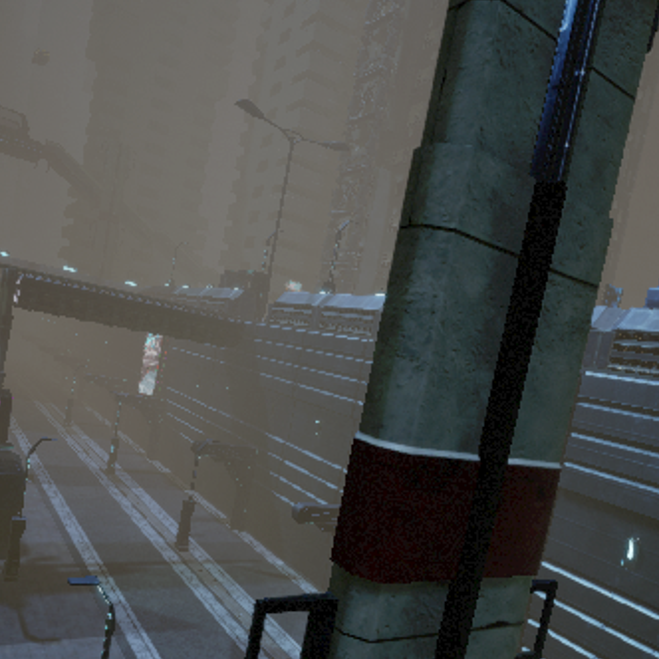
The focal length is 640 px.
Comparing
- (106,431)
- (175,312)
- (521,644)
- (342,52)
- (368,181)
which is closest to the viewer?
(521,644)

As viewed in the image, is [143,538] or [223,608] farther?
[143,538]

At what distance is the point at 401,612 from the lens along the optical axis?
505 cm

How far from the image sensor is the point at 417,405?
16.4 ft

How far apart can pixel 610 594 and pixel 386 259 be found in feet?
136

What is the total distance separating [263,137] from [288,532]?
200 ft

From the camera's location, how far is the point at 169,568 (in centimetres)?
2858

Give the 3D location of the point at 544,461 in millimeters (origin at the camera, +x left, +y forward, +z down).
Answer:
(-2088, 5801, 1279)

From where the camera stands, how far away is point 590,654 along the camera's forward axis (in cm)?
1604

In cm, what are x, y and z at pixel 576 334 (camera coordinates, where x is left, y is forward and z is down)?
(-237, 588, 6)

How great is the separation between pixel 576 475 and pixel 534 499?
13.5 m

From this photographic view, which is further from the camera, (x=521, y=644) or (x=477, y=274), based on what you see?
(x=521, y=644)

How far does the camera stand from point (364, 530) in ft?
16.5

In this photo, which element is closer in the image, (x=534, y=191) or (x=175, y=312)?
(x=534, y=191)

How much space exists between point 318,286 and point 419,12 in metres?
23.6

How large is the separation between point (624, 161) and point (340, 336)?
1128 inches

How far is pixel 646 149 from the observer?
73.0 meters

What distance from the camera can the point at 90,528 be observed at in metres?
32.5

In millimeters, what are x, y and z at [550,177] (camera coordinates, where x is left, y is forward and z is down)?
(-2050, 5900, -1348)

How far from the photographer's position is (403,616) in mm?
5068

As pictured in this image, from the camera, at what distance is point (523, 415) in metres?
5.61

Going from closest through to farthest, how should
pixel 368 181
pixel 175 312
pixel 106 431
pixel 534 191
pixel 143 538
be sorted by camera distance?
pixel 534 191, pixel 143 538, pixel 175 312, pixel 368 181, pixel 106 431

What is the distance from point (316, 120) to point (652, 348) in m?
63.5
